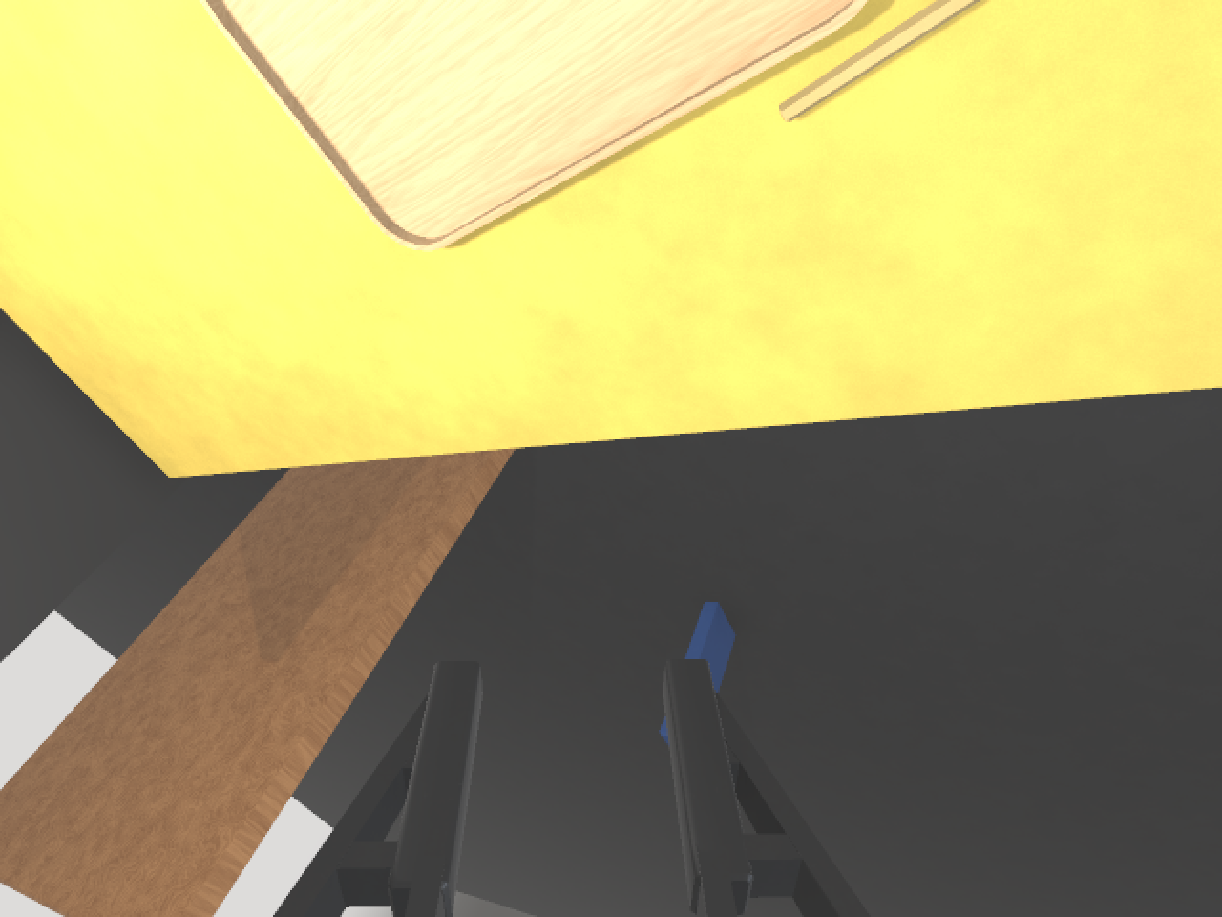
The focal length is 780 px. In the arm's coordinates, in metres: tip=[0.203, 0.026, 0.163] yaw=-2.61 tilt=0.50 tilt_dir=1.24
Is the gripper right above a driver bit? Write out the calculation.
Driver bit: pixel (873, 56)
Where the gripper would land: (848, 62)
Offset right in the picture ≈ 0.008 m
Offset up in the picture ≈ 0.003 m
Picture right, in the arm's axes = (cos(yaw), sin(yaw)) = (cos(-2.61), sin(-2.61)) = (-0.862, -0.507)
Picture up, in the arm's axes = (-sin(yaw), cos(yaw)) = (0.507, -0.862)
Move = offset right × picture right + offset up × picture up = 0.008 × (-0.862, -0.507) + 0.003 × (0.507, -0.862) = (-0.005, -0.007) m
New position = tip + move = (0.203, 0.026) + (-0.005, -0.007) = (0.198, 0.019) m
Length of the move = √((-0.005)² + (-0.007)²) = 0.009 m
Lined up (within 0.02 m)? 0.009 < 0.02, so yes
